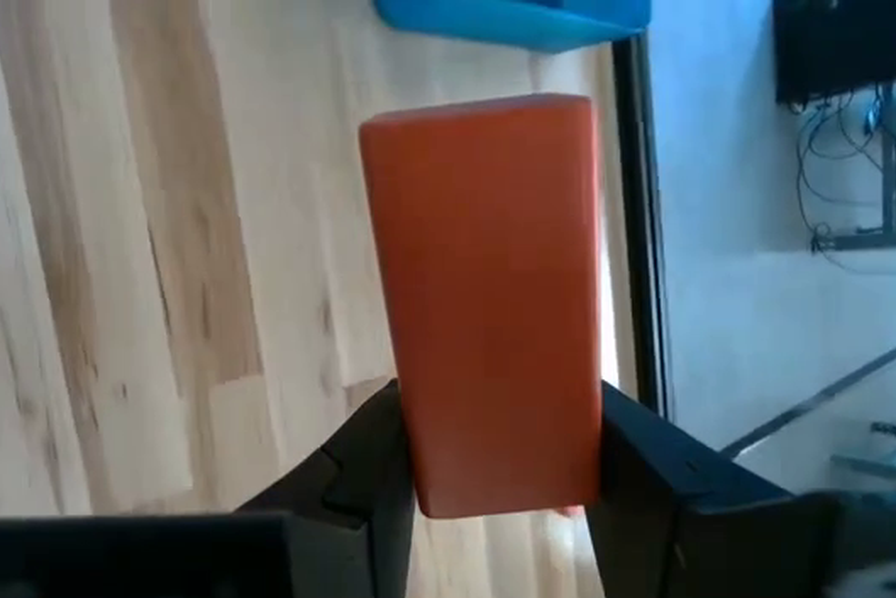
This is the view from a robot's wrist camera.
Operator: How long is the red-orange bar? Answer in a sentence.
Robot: From one end to the other, the red-orange bar is roughly 6.2 centimetres.
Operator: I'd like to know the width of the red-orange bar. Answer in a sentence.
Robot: In reality, the red-orange bar is 3.0 centimetres wide.
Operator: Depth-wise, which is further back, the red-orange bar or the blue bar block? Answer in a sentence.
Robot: Checking the red-orange bar against the blue bar block, the farther from the camera turns out to be the blue bar block.
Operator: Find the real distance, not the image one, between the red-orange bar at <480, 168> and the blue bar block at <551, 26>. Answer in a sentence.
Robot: The red-orange bar at <480, 168> and the blue bar block at <551, 26> are 32.5 centimetres apart.
